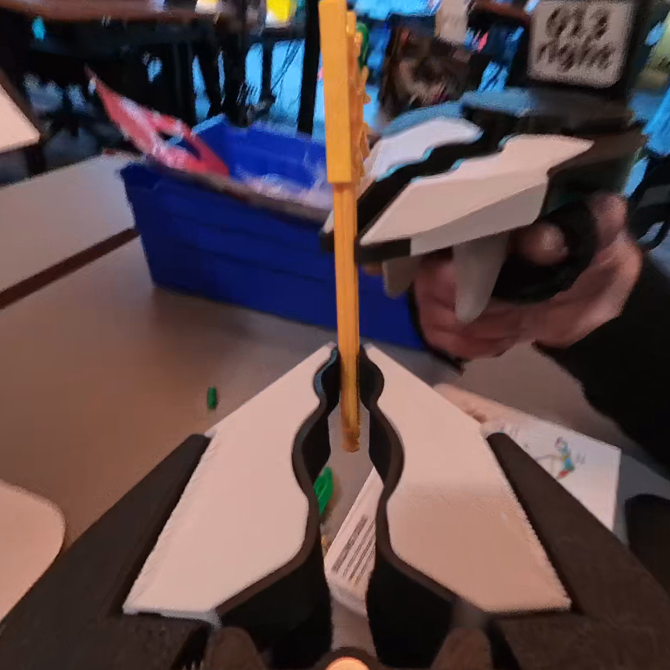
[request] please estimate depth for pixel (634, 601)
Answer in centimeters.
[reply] 5.6 cm from the camera.
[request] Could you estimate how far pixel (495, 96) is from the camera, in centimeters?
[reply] I'd say 21.3 cm.
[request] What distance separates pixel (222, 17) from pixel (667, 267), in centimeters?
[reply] About 294.2 cm, straight-line.
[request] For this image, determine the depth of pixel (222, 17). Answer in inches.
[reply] 108.2 in or so.
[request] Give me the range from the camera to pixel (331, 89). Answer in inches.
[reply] It's about 4.6 in away.
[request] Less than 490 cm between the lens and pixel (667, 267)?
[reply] Yes.
